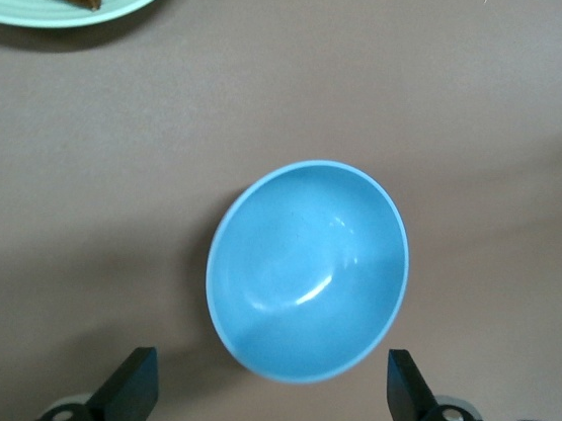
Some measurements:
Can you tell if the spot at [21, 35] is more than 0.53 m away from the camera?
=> no
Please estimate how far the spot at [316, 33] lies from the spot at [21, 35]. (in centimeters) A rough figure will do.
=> About 18 cm.
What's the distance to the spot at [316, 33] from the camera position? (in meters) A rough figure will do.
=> It's 0.28 m away.
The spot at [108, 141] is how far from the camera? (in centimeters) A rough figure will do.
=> Approximately 24 cm.
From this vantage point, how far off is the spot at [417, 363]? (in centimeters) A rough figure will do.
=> Depth: 34 cm.
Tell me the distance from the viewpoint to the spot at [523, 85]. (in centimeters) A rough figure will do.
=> Looks like 37 cm.
